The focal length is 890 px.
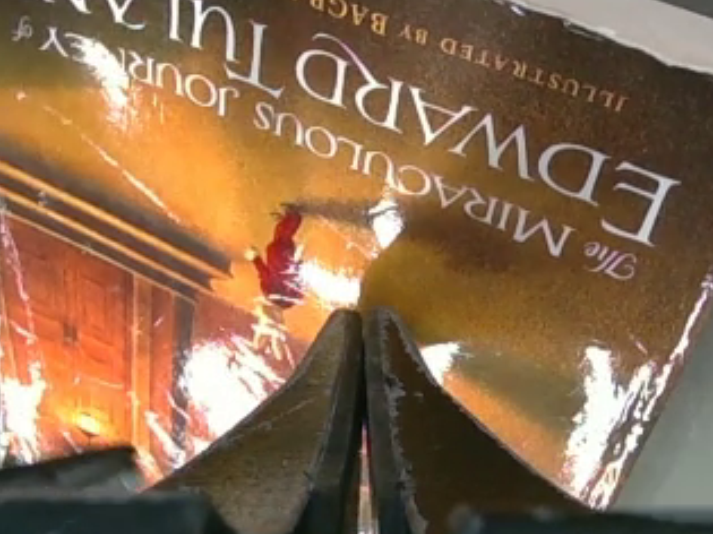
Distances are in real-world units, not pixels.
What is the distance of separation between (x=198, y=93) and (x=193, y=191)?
19mm

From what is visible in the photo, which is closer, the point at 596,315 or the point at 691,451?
the point at 596,315

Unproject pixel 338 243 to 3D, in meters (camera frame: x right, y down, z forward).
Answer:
(-0.003, -0.004, 0.144)

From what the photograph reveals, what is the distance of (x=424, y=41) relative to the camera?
119 millimetres

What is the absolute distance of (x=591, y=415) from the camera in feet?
0.469

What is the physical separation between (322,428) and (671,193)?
2.29 inches

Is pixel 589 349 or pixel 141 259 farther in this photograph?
pixel 141 259

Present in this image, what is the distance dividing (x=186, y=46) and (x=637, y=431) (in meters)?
0.094

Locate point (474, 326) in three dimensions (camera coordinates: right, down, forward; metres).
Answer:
(0.019, 0.009, 0.142)

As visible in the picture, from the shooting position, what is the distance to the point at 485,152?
12.4 cm

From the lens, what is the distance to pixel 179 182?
0.501 feet

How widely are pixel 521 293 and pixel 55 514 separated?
10.7 centimetres

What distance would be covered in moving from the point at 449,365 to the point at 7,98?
0.302 feet

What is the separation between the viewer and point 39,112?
0.159 metres

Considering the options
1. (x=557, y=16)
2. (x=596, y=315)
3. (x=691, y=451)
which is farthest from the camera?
(x=691, y=451)

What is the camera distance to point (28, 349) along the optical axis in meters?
0.198

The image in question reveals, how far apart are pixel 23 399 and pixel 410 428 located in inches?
5.63

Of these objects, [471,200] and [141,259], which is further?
[141,259]

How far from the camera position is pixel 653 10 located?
11.5cm

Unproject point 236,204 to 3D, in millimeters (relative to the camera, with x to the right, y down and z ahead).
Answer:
(-20, -11, 150)

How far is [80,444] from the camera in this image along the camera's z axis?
208mm

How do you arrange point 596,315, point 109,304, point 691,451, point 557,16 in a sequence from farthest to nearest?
1. point 109,304
2. point 691,451
3. point 596,315
4. point 557,16

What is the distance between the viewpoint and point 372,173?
13.4 cm
